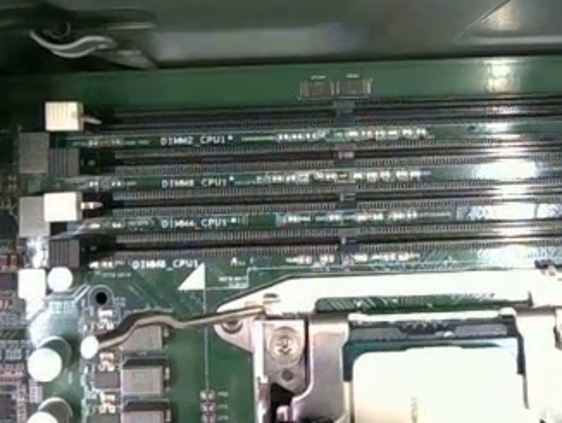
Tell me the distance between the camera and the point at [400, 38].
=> approximately 0.153 metres
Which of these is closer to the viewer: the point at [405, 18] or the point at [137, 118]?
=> the point at [405, 18]
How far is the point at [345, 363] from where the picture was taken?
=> approximately 0.163 metres
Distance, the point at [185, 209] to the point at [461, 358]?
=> approximately 0.073 metres
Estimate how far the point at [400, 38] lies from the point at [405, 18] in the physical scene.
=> approximately 0.015 metres
